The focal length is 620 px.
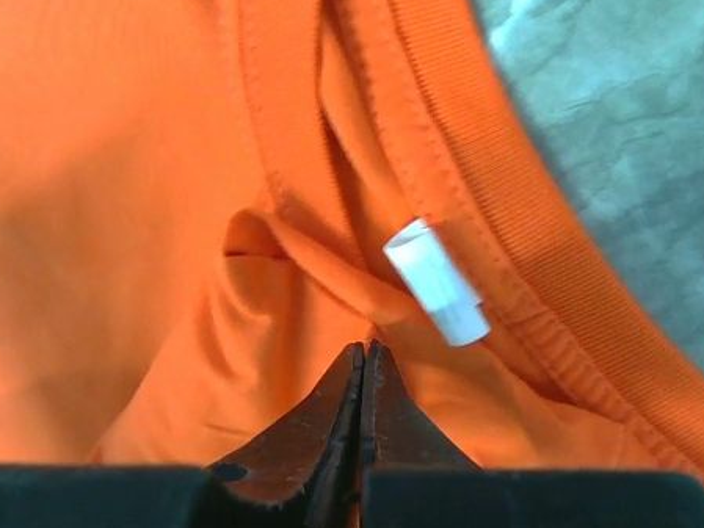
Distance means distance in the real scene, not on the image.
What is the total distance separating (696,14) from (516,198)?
4.6cm

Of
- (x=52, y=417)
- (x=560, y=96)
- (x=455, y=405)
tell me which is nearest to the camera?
(x=560, y=96)

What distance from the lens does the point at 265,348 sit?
15.1 centimetres

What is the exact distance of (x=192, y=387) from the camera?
0.525ft

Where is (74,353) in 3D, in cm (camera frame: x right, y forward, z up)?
(-9.5, 21.6, -3.1)

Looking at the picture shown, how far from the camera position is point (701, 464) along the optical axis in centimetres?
13.6

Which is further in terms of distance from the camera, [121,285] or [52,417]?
[52,417]

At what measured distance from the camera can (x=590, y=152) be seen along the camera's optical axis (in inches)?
4.88

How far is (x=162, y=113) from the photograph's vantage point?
0.162 metres

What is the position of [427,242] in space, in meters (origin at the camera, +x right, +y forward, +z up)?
(0.015, 0.125, 0.004)

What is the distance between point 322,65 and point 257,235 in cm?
4.2

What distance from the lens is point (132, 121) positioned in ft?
0.550

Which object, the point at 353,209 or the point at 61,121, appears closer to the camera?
the point at 353,209

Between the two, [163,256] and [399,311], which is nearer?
[399,311]

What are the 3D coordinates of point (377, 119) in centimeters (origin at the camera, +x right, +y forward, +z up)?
(0.5, 13.0, 3.0)

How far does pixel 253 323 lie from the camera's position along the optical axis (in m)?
0.147

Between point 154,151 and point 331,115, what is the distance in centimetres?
6.0

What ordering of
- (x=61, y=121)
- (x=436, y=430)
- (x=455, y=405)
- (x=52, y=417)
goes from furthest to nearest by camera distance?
(x=52, y=417), (x=61, y=121), (x=455, y=405), (x=436, y=430)

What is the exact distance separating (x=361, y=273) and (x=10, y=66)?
118 mm

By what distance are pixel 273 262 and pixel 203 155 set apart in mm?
35

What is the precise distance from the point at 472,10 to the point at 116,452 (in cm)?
16.4

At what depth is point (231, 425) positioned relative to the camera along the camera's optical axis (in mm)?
162

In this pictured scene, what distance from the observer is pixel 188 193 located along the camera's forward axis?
167 millimetres
